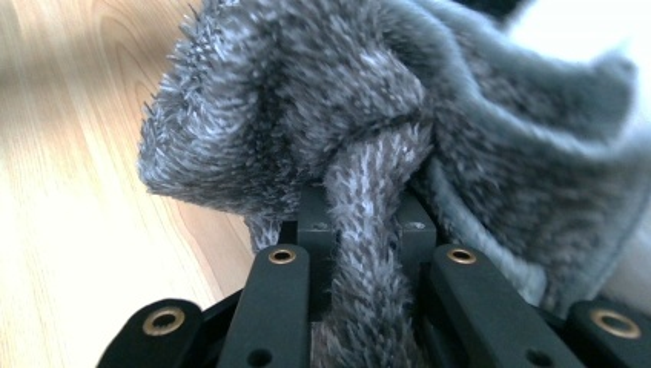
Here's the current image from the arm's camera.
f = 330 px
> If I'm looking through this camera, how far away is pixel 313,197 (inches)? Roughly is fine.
4
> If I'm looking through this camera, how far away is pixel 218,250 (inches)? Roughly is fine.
7
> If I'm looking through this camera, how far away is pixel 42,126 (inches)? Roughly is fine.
9
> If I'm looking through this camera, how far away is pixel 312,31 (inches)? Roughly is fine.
3
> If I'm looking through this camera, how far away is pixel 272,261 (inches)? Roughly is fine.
3
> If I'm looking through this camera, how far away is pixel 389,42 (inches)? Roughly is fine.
3
